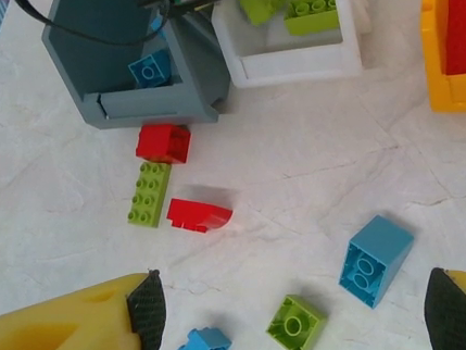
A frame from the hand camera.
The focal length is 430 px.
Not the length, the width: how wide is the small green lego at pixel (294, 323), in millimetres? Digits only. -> 35
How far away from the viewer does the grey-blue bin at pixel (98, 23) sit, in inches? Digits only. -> 17.8
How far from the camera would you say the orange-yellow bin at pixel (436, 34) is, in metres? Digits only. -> 0.282
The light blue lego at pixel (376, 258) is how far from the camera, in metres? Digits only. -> 0.285
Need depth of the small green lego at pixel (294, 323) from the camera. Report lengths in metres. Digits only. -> 0.318
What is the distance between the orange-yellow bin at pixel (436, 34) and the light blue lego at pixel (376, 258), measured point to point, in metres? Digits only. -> 0.154
